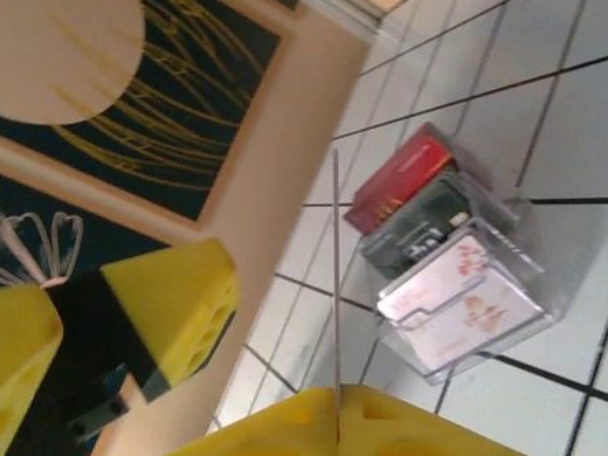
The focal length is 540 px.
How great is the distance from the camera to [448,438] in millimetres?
70

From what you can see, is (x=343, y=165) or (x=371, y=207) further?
(x=343, y=165)

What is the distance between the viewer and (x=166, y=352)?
0.695 feet

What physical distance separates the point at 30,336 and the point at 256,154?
0.686 metres

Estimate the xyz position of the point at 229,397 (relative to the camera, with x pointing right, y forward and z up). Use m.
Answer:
(-0.094, 0.691, -0.214)

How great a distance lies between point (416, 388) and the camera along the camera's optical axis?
37.0cm

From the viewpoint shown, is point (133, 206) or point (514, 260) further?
point (133, 206)

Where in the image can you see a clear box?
(463,273)

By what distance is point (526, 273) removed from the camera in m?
0.297

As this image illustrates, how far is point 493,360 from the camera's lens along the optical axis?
0.317 meters

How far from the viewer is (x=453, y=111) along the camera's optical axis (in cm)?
47.7

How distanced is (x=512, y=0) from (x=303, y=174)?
0.416 m

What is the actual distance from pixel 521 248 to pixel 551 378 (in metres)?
0.074

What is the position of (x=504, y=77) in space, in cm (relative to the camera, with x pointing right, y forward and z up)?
(16.2, 42.8, 12.2)

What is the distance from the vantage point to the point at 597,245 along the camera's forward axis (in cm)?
28.2

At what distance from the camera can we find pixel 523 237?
1.042 ft

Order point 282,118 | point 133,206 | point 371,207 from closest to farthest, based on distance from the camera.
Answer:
point 371,207 < point 133,206 < point 282,118

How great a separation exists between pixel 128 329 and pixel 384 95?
501 millimetres
